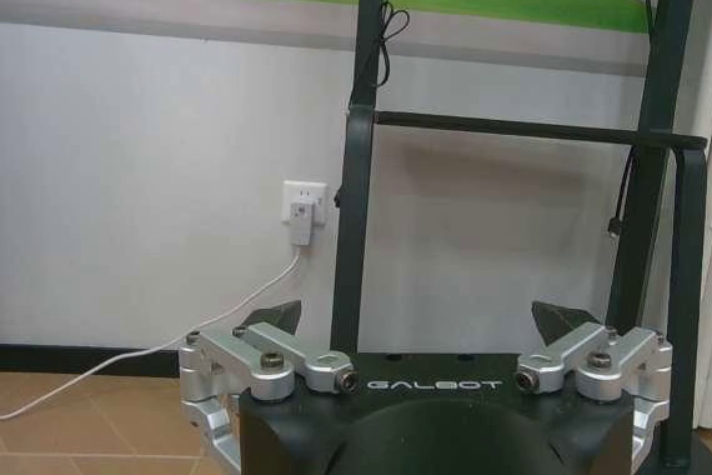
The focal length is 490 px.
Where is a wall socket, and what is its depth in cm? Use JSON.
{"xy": [297, 191], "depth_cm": 96.7}
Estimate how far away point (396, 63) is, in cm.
94.1
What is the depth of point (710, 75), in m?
0.862
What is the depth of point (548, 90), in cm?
97.6
